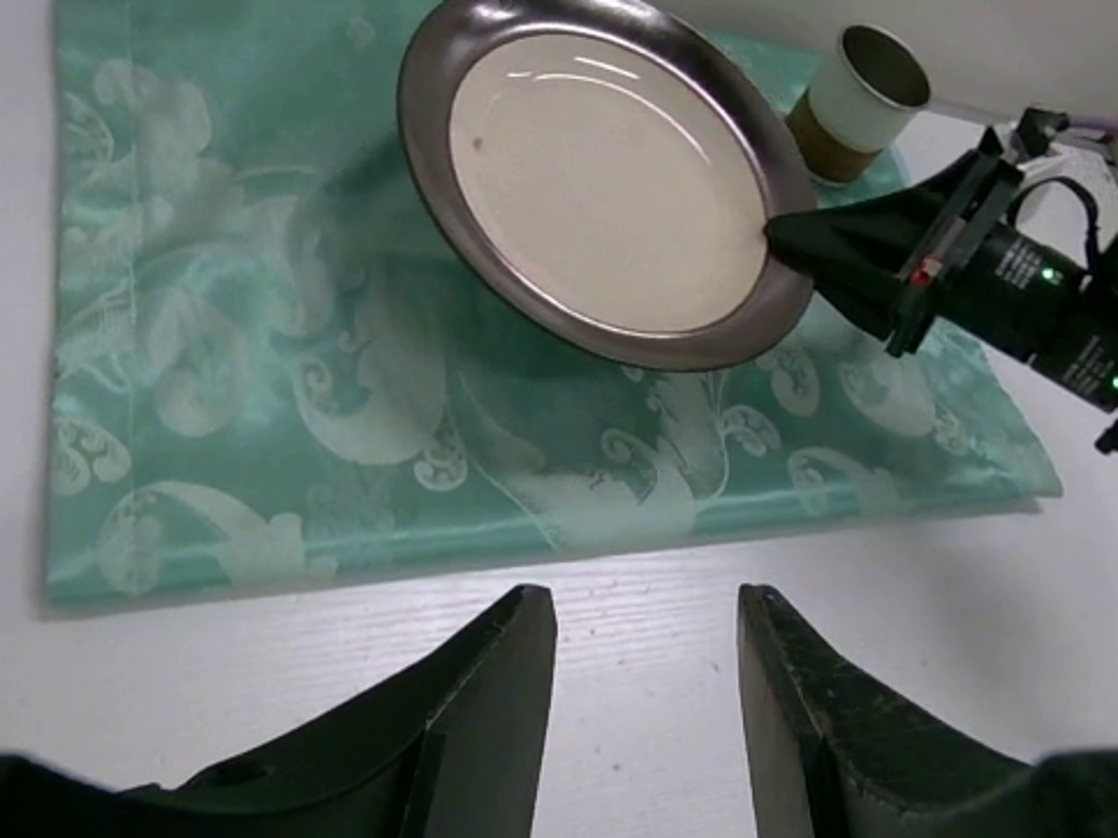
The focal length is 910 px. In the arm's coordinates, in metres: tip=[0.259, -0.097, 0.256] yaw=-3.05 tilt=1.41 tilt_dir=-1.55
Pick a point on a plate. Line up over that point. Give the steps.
Plate: pixel (602, 165)
Spot straight below the gripper: (384, 830)
Gap right in the image ≈ 0.049 m
Gap up in the image ≈ 0.314 m
Image right, in the arm's axes = (cos(yaw), sin(yaw)) = (cos(-3.05), sin(-3.05)) = (-0.996, -0.091)
Image up, in the arm's axes = (-sin(yaw), cos(yaw)) = (0.091, -0.996)
Move = gap right · image right + gap up · image up = 0.049 · (-0.996, -0.091) + 0.314 · (0.091, -0.996) = (-0.020, -0.317) m
Goal = tip + move = (0.259, -0.097) + (-0.020, -0.317) = (0.239, -0.414) m
Distance to move = √((-0.020)² + (-0.317)²) = 0.318 m
Lined up to begin with (within 0.02 m)? 0.318 ≥ 0.02, so no
